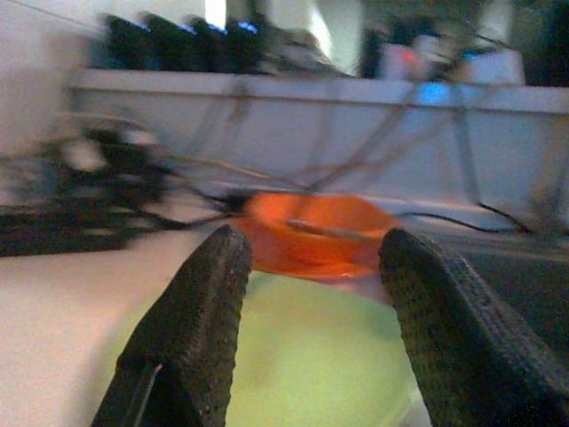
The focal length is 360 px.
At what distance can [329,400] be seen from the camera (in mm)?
237

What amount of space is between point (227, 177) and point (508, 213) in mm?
488

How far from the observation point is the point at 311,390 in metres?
0.24

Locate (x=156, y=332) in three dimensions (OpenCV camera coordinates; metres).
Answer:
(-0.023, 0.020, 0.063)

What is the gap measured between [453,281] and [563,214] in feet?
2.22

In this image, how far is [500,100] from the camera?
53.4 cm

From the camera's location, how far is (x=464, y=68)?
533 millimetres

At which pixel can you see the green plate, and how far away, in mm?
(306,350), 284 mm

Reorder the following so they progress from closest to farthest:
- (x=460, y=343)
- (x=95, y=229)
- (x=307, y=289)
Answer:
(x=460, y=343)
(x=307, y=289)
(x=95, y=229)

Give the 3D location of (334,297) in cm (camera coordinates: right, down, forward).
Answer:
(4.8, 8.0, 35.6)

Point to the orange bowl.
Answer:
(311, 233)

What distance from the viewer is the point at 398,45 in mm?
600

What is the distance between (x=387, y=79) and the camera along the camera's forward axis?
61.5 cm

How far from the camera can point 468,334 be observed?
62 mm

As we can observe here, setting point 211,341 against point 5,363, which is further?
point 5,363

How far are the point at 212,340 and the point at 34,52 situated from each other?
2.574ft

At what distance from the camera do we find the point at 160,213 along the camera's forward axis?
59.3 centimetres

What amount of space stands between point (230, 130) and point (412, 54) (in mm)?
336

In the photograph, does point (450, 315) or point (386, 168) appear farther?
point (386, 168)
